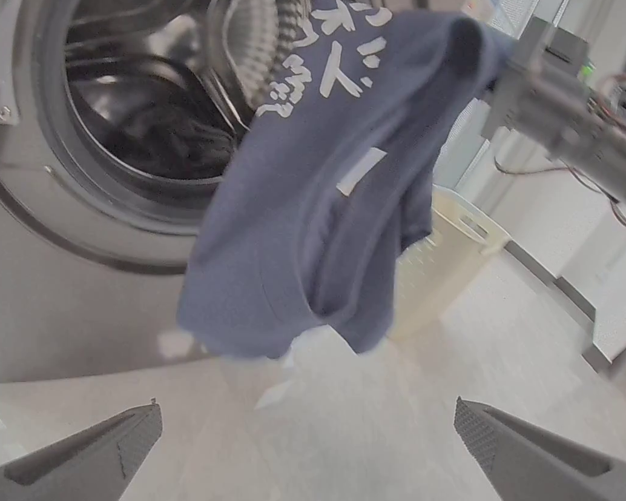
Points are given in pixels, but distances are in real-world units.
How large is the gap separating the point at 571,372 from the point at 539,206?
1387 mm

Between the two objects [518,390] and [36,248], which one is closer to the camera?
[36,248]

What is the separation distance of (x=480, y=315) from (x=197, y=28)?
4.209 ft

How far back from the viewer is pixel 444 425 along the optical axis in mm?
637

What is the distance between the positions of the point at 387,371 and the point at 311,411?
0.25m

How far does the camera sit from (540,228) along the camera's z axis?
2.06 meters

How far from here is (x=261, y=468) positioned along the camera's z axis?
42.4cm

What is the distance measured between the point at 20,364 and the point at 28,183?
0.931 ft

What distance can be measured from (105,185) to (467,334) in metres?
1.10

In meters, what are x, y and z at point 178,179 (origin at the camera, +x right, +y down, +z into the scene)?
(-0.168, -0.090, 0.370)

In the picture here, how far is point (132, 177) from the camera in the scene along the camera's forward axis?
0.31m

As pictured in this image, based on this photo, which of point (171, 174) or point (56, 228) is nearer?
point (56, 228)

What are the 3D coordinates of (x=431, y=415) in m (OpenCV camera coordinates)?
(0.277, 0.380, 0.651)

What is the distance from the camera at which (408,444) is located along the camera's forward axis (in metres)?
0.56

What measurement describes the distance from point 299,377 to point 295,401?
57mm

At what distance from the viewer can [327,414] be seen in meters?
0.56

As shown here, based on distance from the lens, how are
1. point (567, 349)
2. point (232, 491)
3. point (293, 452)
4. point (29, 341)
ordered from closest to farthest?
point (29, 341) → point (232, 491) → point (293, 452) → point (567, 349)

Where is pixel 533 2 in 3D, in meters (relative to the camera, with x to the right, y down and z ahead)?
(1.337, -1.482, 1.331)

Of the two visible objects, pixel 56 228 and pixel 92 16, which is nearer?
pixel 56 228

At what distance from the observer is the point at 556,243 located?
78.50 inches

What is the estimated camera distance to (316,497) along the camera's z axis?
418mm

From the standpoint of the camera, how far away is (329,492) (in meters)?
0.43

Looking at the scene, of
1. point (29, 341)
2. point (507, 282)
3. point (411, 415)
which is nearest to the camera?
point (29, 341)
